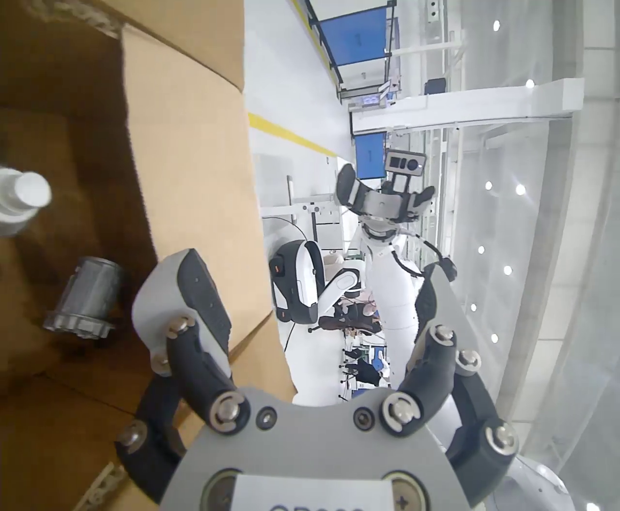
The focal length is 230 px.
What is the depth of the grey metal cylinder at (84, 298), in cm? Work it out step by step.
Real size ≈ 6.7 cm
Opposite edges: (76, 334), (94, 257)
Apparent size = √((94 − 76)² + (334 − 257)²) = 79 px
Depth = focal length × real size ÷ apparent size = 230 × 6.7 ÷ 79 = 19.5 cm
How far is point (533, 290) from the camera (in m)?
5.841
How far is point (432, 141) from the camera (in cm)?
651.0
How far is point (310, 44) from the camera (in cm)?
302.1
